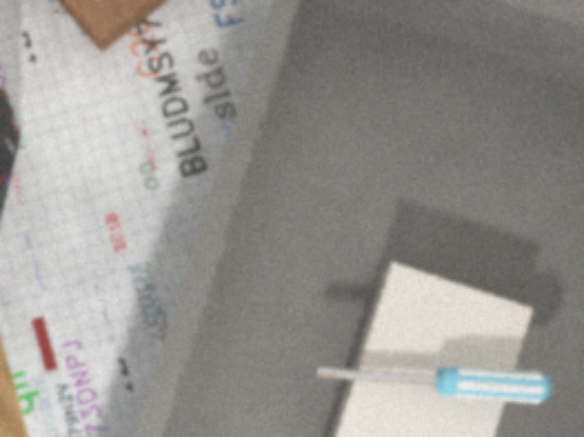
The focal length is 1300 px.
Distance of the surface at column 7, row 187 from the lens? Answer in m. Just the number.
0.711
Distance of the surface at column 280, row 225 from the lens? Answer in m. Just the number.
0.722
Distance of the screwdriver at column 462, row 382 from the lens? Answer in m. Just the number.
0.665
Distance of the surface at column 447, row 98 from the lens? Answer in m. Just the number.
0.748
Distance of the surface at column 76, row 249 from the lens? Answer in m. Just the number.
0.711
